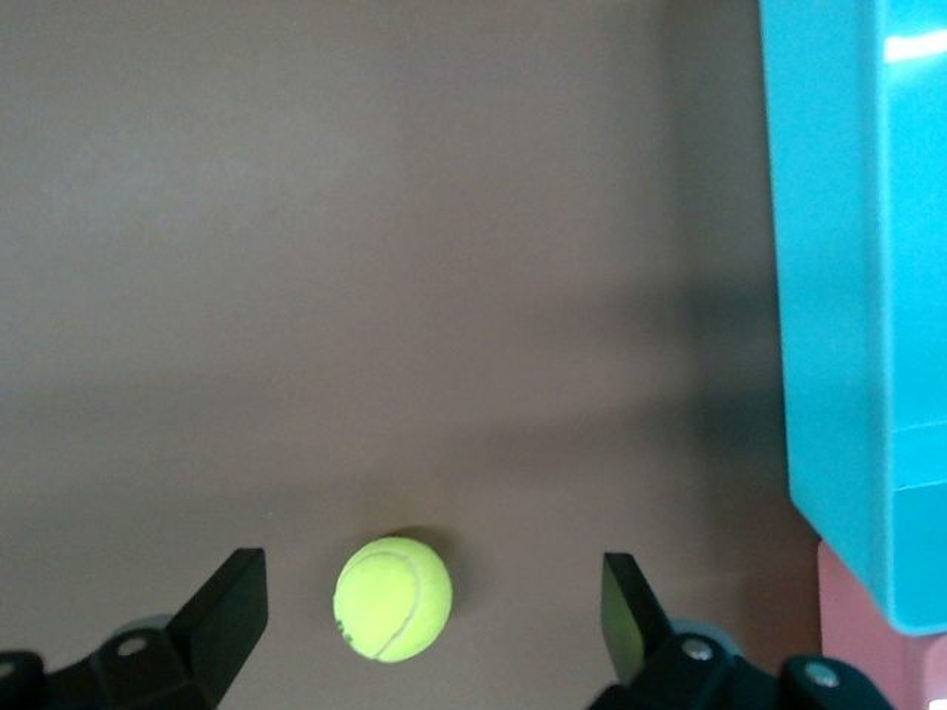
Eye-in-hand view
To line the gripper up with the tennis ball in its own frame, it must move 80 mm down.
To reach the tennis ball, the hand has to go left.
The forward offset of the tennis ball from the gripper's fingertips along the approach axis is 124 mm.
